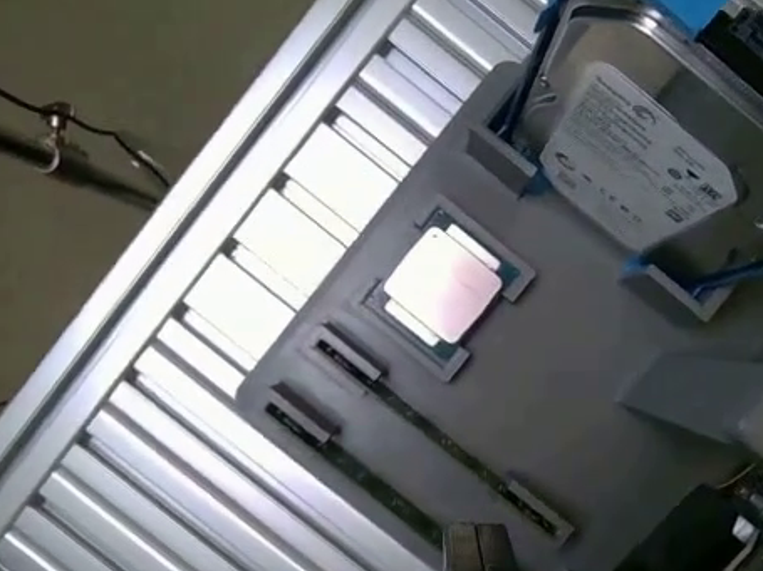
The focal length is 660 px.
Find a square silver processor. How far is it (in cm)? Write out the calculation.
Location: (448, 287)
Opposite edges: (408, 329), (477, 243)
Size in pixels = √((477 - 408)² + (329 - 243)²) = 110 px
Physical size ≈ 4.9 cm
Depth = focal length × physical size / size in pixels = 660 × 4.9 / 110 = 29.4 cm
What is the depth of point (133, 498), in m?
0.326
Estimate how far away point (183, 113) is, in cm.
112.5
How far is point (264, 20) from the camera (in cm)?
111.6
